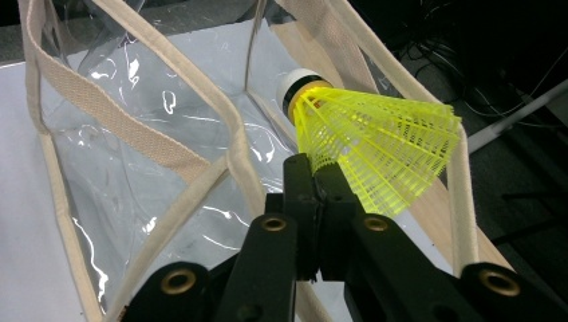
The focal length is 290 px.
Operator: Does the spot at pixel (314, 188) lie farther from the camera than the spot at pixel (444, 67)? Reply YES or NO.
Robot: NO.
